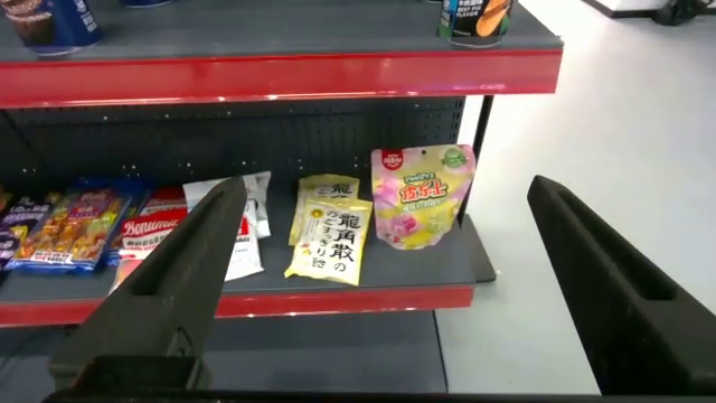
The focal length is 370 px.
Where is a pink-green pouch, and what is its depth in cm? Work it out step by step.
Position in the image: (423, 196)
Endpoints: (373, 201), (467, 194)
Apparent span = sqrt((467 - 373)^2 + (201 - 194)^2) = 94 px
Physical span: about 16.3 cm
Distance = focal length * physical span / apparent span = 370 * 16.3 / 94 = 64.2 cm
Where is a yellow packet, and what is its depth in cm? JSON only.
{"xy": [331, 242], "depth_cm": 67.0}
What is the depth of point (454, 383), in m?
1.021
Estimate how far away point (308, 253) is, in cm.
65.2
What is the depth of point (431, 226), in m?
0.663
